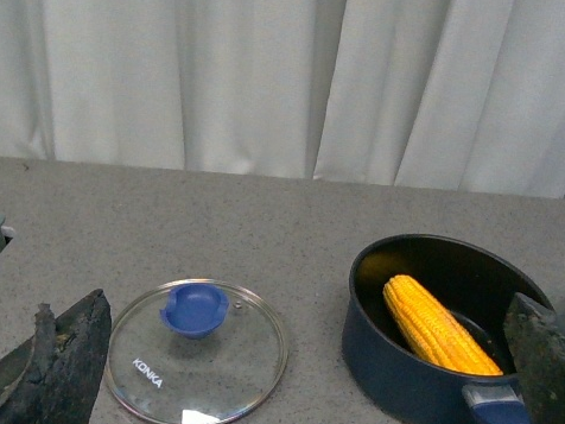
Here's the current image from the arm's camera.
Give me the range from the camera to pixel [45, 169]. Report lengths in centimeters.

70.0 cm

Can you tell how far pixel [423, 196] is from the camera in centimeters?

72.1 cm

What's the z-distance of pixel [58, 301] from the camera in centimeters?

47.7 cm

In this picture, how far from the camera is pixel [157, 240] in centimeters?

57.4 cm

